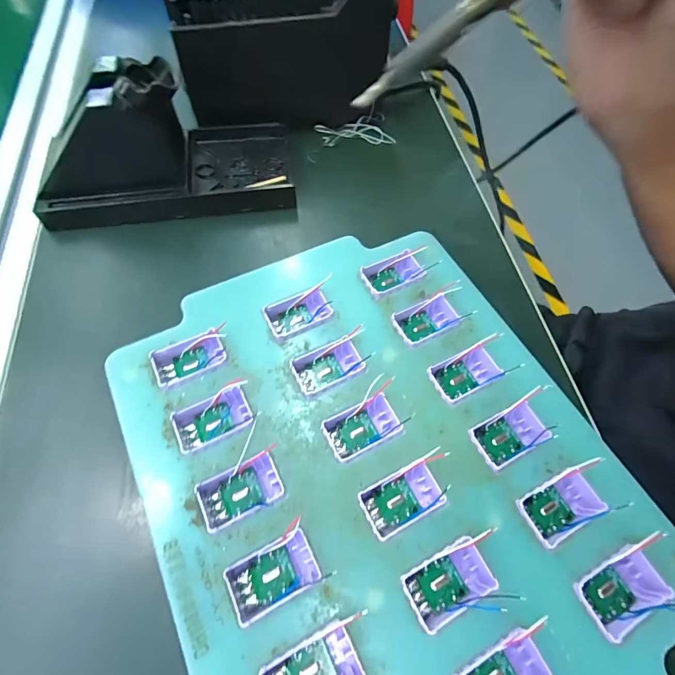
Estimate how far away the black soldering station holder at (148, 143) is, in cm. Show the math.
Endpoints: (34, 212), (295, 187)
True size: about 16.3 cm
Size in pixels = sqrt((295 - 34)^2 + (212 - 187)^2) = 262 px
Focal length: about 380 px
Depth = focal length * true size / size in pixels = 380 * 16.3 / 262 = 23.6 cm
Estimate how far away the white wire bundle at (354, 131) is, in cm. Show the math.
Endpoints: (314, 127), (395, 142)
True size: about 6.4 cm
Size in pixels = sqrt((395 - 314)^2 + (142 - 127)^2) = 82 px
Depth = focal length * true size / size in pixels = 380 * 6.4 / 82 = 29.7 cm
